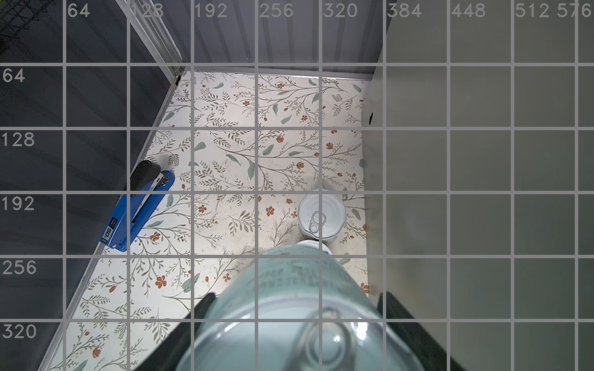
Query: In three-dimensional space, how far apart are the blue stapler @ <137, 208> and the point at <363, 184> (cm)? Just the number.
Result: 41.3
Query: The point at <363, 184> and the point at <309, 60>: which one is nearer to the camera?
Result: point at <363, 184>
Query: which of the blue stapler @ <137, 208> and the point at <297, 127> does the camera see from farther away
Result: point at <297, 127>
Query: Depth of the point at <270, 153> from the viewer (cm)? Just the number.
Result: 43.3
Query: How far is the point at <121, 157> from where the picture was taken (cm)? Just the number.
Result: 45.6
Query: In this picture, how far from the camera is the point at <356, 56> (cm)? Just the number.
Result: 50.8
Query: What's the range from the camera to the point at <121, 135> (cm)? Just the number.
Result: 45.0
